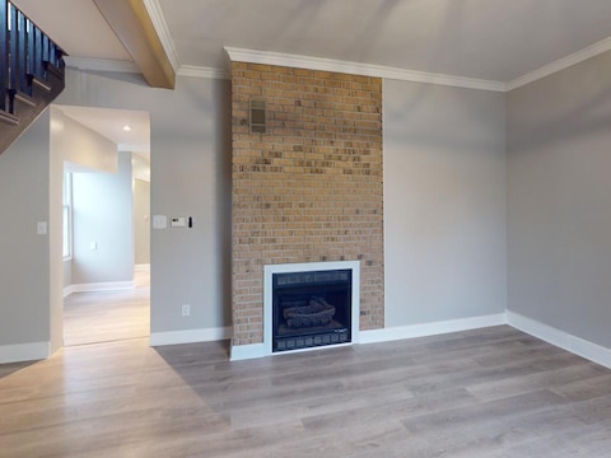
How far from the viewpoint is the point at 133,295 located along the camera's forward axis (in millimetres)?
5168

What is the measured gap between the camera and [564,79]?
3096 mm

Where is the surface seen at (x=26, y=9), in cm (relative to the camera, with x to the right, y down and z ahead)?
(-192, -151, 218)

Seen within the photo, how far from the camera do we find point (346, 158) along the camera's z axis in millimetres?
3219

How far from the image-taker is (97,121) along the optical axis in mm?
3592

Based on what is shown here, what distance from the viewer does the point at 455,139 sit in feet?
11.8

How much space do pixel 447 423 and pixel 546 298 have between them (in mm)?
2107

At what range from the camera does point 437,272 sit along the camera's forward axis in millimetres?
3559

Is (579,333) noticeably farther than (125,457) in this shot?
Yes

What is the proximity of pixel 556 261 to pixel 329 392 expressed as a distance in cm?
264

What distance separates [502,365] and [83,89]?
4.53 meters

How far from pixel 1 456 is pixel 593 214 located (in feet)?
15.2

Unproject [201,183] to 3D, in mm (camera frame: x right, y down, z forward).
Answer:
(-1055, -459, 3240)

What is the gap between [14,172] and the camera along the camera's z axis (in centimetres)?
283

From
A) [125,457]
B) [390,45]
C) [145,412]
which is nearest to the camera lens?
[125,457]

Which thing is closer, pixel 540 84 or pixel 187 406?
pixel 187 406

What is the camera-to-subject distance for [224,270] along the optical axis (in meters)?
3.30

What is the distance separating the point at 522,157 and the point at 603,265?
136cm

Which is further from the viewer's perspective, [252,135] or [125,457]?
[252,135]

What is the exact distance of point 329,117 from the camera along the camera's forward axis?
3.15 metres

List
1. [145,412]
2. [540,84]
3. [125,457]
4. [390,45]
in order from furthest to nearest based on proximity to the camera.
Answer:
[540,84]
[390,45]
[145,412]
[125,457]

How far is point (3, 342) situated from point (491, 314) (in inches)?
195

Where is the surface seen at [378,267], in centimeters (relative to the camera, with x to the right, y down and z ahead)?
(77, 41, 335)
